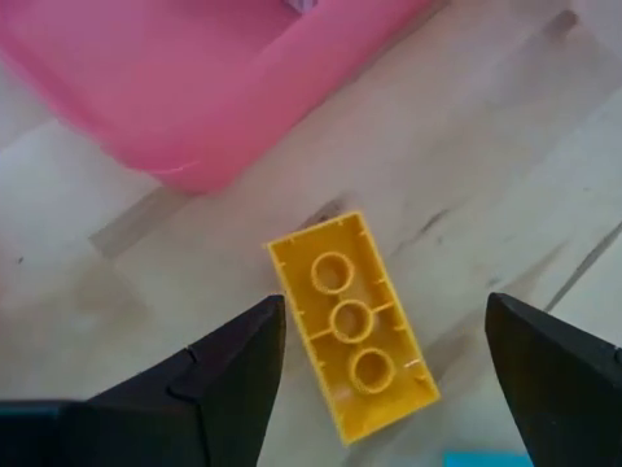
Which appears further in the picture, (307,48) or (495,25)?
(495,25)

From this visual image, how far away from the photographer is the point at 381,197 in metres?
0.160

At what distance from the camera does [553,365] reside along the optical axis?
0.073 meters

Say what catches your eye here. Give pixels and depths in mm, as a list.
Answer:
- yellow brick (353, 323): 131 mm

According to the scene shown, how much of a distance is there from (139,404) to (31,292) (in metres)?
0.114

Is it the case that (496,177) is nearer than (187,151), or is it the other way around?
(187,151)

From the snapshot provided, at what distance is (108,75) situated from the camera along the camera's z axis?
164 millimetres

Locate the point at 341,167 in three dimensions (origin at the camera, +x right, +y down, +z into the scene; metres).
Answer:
(0.012, -0.025, 0.161)

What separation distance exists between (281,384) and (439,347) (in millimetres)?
58

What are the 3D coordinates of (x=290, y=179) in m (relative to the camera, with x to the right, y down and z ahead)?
(-0.007, -0.020, 0.160)

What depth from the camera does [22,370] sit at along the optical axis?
5.58 inches

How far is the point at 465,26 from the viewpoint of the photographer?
0.178 meters

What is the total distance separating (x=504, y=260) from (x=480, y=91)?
72mm

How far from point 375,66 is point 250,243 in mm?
88

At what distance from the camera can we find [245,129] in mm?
121

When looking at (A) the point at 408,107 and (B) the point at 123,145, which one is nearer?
(B) the point at 123,145

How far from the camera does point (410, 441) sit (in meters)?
0.142

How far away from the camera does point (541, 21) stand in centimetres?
18.1
